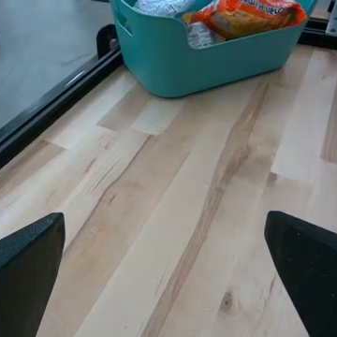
[request] How far in front of the end effector tip, along its axis, is the teal bin at pixel [212, 51]?
[reply] 12.1 inches
[request] Lateral offset direction of the teal bin at pixel [212, 51] relative to the TCP: left or right?
[reply] right
[request] how much up/down does the arm need to go, in the gripper's frame, to face the teal bin at pixel [212, 51] straight on
[reply] up by 2.7 inches
